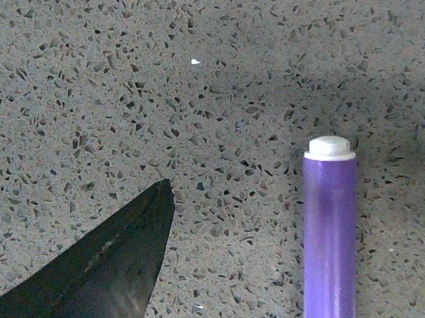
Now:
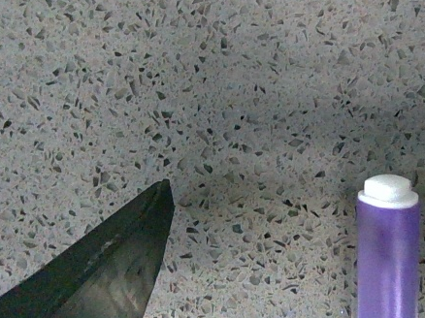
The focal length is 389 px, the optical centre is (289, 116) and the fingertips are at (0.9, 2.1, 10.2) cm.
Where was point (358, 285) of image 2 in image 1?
[305, 234]
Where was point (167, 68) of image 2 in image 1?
[140, 44]
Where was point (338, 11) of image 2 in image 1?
out of view
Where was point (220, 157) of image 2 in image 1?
[186, 122]
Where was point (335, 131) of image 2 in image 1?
[286, 100]
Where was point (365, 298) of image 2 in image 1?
[309, 243]
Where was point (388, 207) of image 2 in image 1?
[327, 160]
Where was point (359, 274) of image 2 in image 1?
[305, 224]
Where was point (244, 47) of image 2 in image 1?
[207, 27]
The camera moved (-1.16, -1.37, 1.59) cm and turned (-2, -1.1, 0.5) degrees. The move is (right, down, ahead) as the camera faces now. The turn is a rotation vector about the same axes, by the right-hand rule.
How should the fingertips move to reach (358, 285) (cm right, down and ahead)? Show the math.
In image 1: (305, 234)
Lens distortion: small
With the camera's turn undone = (305, 234) rotated by (2, 1.1, -0.5) degrees = (313, 219)
Shift in y = 219 - 285 = -66 px
Pixels from centre = 219 - 116 = 103 px
Depth = (focal length × move down - pixels from centre × move ahead) / shift = (389 × (-1.37) - 103 × 1.59) / (-66) = (-532.93 - 163.77) / (-66) = -696.7 / (-66) = 10.6 cm
Right of the camera = (x - centre x) × depth / focal length = (358 - 289) × 10.6 / 389 = 1.9 cm
Down from the camera = (y - centre y) × depth / focal length = (285 - 116) × 10.6 / 389 = 4.6 cm
Offset = (right, down, depth) - fingertips = (1.9, 4.6, 10.6) - (0.9, 2.1, 10.2) = (1.0, 2.5, 0.4) cm
Would the fingertips close on that exact spot? no
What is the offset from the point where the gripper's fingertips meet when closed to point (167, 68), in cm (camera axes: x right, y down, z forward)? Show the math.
In image 1: (140, 44)
Lens distortion: small
With the camera's turn undone = (140, 44) rotated by (2, 1.1, -0.5) degrees = (147, 32)
Shift in y = 32 - 68 = -36 px
Pixels from centre = 32 - 116 = -84 px
Depth = (focal length × move down - pixels from centre × move ahead) / shift = (389 × (-1.37) - (-84) × 1.59) / (-36) = (-532.93 - (-133.56)) / (-36) = -399.37 / (-36) = 11.1 cm
Right of the camera = (x - centre x) × depth / focal length = (167 - 289) × 11.1 / 389 = -3.5 cm
Down from the camera = (y - centre y) × depth / focal length = (68 - 116) × 11.1 / 389 = -1.4 cm
Offset = (right, down, depth) - fingertips = (-3.5, -1.4, 11.1) - (0.9, 2.1, 10.2) = (-4.4, -3.5, 0.9) cm
Would the fingertips close on that exact spot? no
